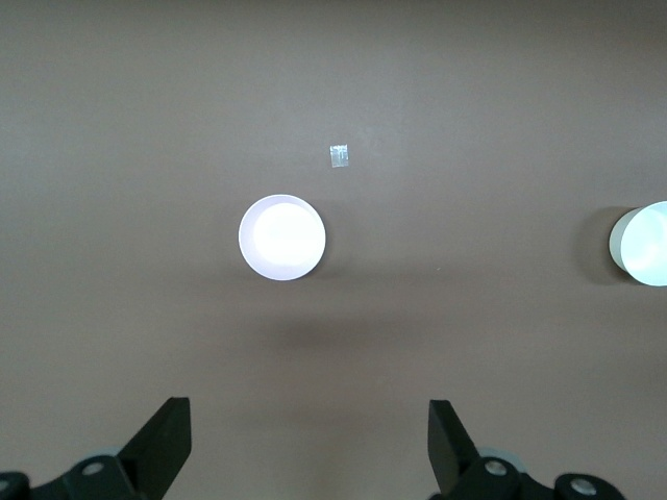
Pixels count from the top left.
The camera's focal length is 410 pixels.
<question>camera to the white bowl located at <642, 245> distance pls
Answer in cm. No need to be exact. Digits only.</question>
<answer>58</answer>
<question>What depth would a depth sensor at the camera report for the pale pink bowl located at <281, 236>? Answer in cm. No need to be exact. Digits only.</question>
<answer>60</answer>
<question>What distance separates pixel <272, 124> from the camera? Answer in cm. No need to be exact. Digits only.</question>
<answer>57</answer>
